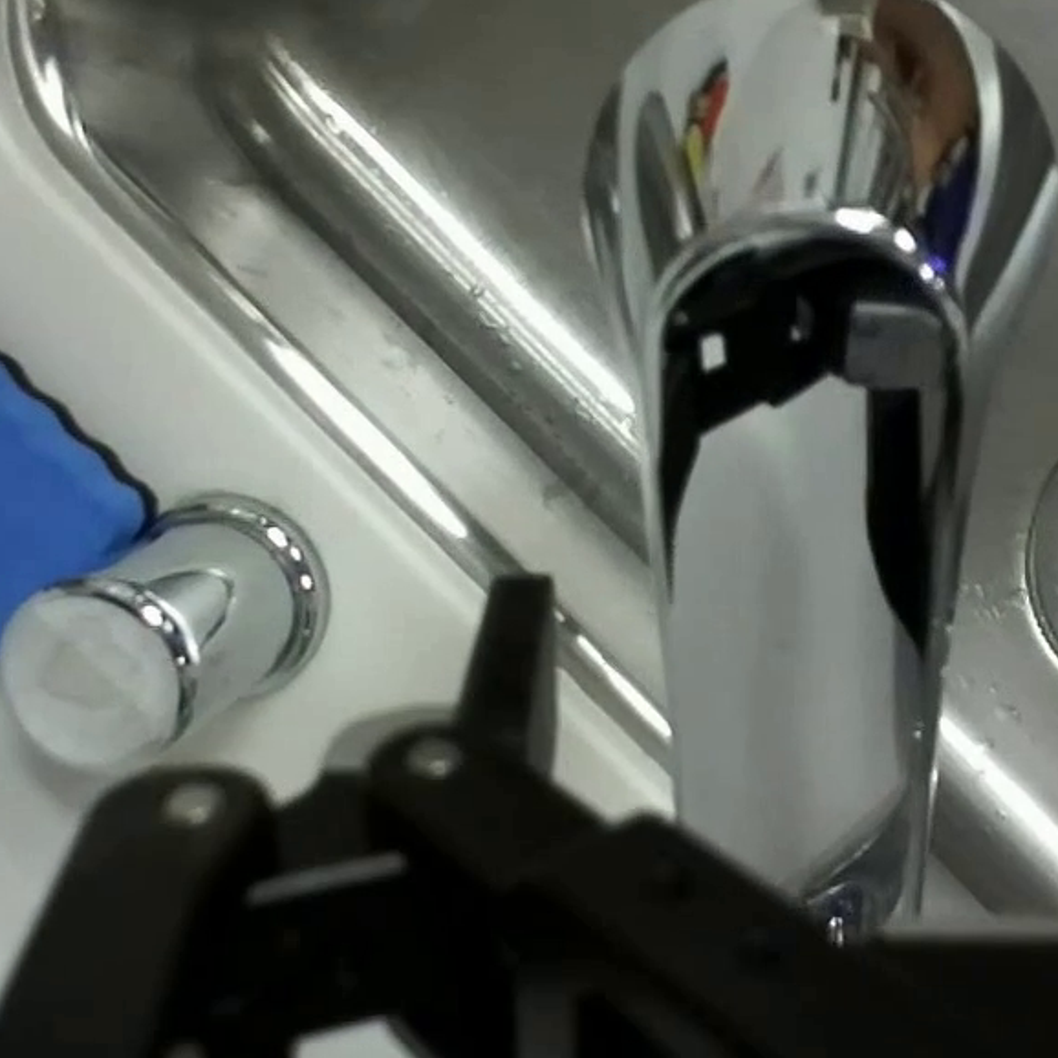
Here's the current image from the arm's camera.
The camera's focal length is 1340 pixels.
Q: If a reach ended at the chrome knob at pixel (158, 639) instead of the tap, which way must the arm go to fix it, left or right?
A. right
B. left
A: A
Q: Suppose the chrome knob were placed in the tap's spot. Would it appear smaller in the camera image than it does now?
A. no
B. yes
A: A
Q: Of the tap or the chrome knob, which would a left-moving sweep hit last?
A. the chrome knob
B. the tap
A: A
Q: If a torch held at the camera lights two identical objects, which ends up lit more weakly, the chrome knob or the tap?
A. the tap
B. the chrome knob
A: B
